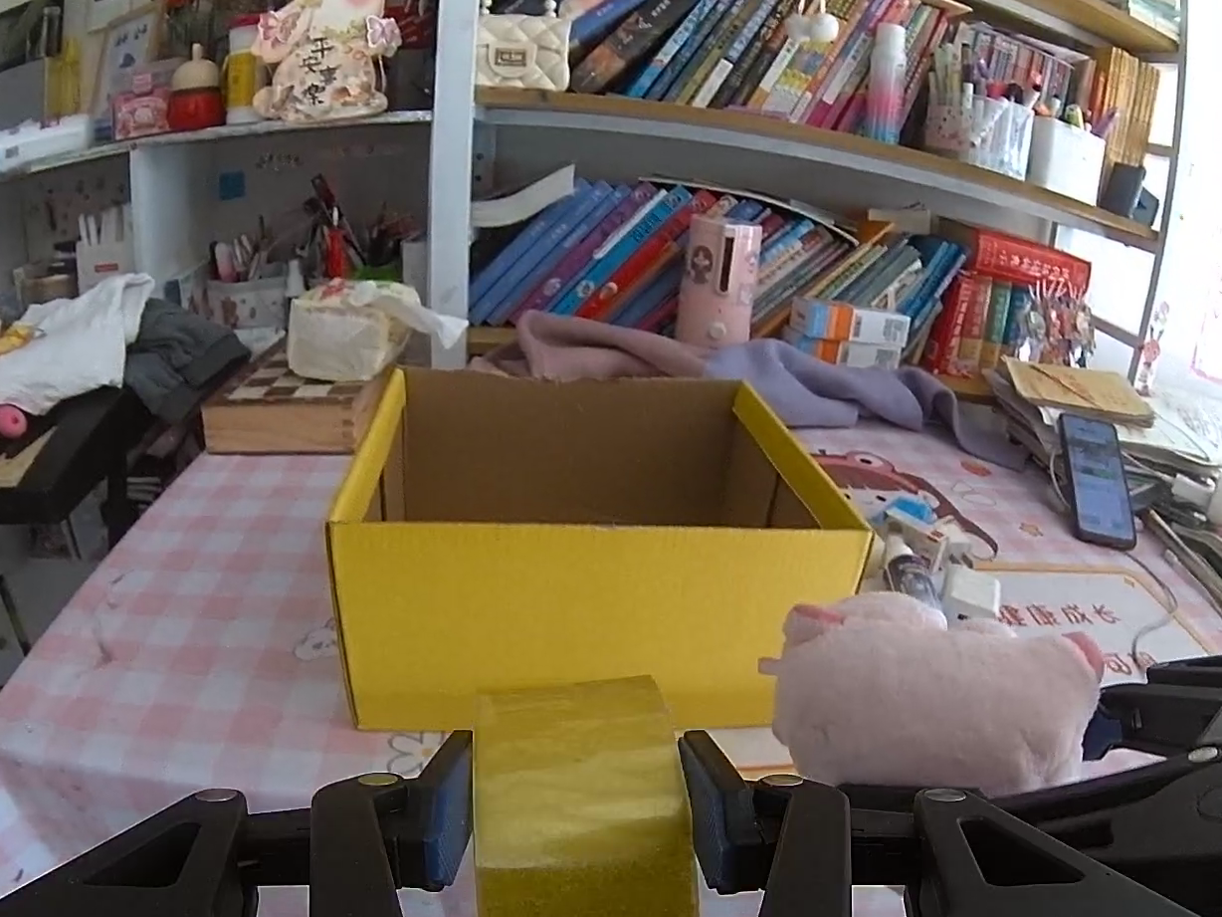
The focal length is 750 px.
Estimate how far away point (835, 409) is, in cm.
77.1
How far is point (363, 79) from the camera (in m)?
0.64
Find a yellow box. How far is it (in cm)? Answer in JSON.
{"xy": [522, 534], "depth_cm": 30.0}
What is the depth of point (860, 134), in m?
0.75
